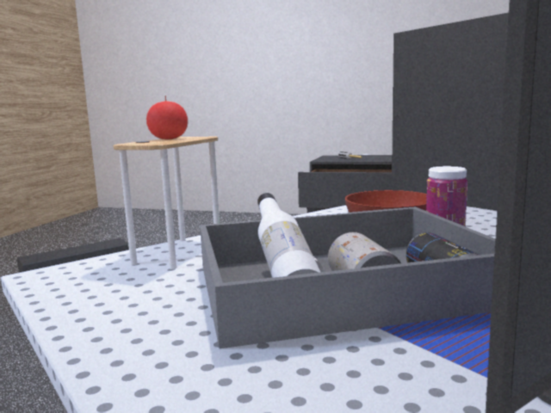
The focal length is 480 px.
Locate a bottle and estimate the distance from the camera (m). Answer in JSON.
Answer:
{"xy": [283, 241], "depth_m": 0.637}

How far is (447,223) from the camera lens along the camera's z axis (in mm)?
778

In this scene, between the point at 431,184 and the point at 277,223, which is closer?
the point at 277,223

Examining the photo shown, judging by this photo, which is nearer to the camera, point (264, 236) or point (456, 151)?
point (264, 236)

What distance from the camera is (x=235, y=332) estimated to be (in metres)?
0.548

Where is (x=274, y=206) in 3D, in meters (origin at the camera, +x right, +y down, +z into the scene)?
(-0.002, 0.001, 0.744)

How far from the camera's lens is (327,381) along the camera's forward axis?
47.5 centimetres

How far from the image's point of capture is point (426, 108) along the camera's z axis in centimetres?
128.6

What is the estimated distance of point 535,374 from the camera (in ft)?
0.848

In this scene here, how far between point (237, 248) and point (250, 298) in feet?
0.959

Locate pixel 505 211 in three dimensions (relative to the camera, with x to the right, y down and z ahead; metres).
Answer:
(0.108, 0.002, 0.225)

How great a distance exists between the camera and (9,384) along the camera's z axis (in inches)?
66.84

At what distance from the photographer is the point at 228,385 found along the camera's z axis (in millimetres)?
474

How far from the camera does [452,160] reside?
1247 mm

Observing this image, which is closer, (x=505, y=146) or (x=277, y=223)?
(x=505, y=146)

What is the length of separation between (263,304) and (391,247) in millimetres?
416

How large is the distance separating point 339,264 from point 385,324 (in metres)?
0.119

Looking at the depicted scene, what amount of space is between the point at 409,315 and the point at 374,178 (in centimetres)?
107.0
